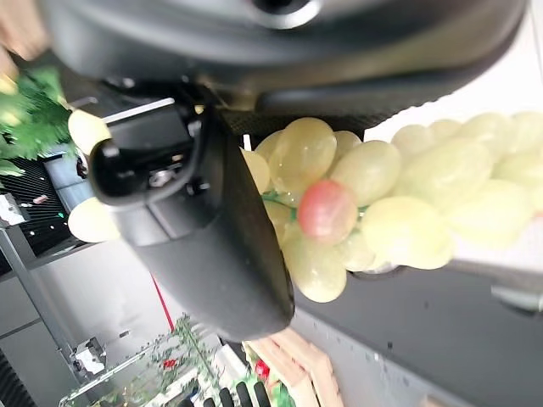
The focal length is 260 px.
What's the camera's distance to the spot at pixel <230, 154>?
=> ~6.1 cm
Estimate how far from the lens the spot at pixel <523, 137> is.
=> ~9.4 cm
What distance separates the spot at pixel <298, 134> from the camera?
=> ~9.0 cm
is the camera less than 12 cm away from the spot at pixel <260, 310>
=> Yep
How far is the spot at pixel <298, 134> located from the spot at pixel <266, 62>?
=> ~4.8 cm
